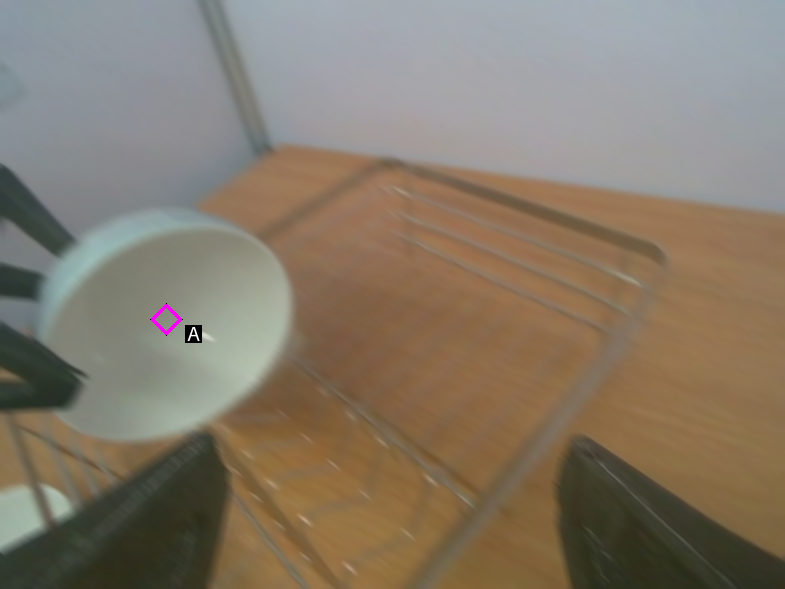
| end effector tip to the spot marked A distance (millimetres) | 172 |
